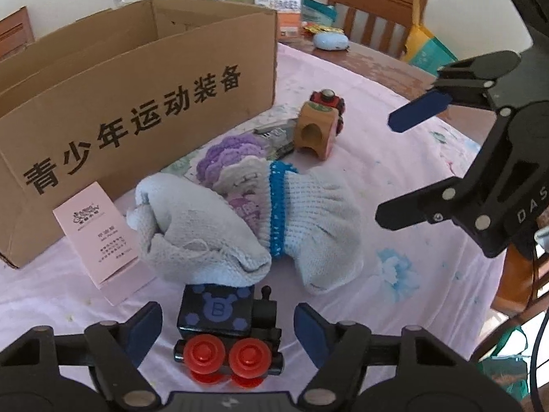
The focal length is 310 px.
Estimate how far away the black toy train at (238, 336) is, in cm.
15.2
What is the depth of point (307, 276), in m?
0.160
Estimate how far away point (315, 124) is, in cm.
21.5
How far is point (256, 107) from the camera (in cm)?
27.9
